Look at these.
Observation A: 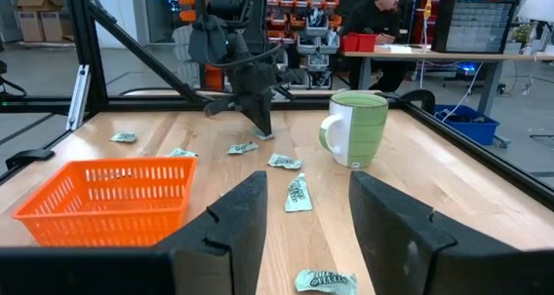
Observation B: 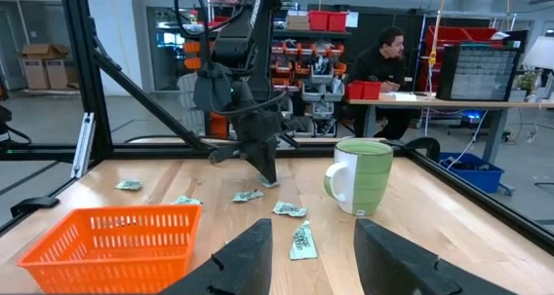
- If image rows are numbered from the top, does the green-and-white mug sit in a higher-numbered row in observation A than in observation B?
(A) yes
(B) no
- (B)
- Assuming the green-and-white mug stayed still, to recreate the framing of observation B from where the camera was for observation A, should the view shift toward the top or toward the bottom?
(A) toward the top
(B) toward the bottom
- (A)
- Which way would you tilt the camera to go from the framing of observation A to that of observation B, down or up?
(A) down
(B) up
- (B)
